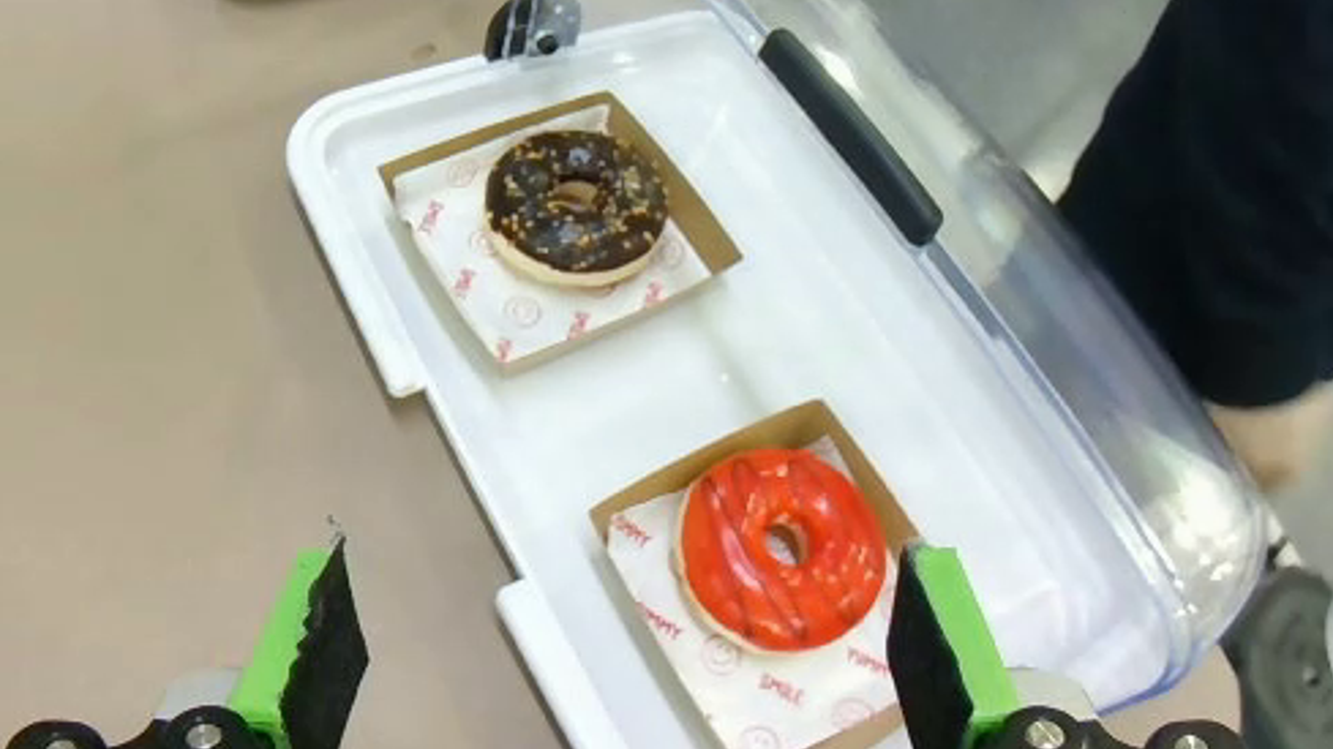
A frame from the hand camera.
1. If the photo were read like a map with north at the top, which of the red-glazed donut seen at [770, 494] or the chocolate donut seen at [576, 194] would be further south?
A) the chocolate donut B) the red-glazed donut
B)
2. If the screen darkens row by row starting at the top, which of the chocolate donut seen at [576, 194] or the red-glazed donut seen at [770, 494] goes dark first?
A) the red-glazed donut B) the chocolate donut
B)
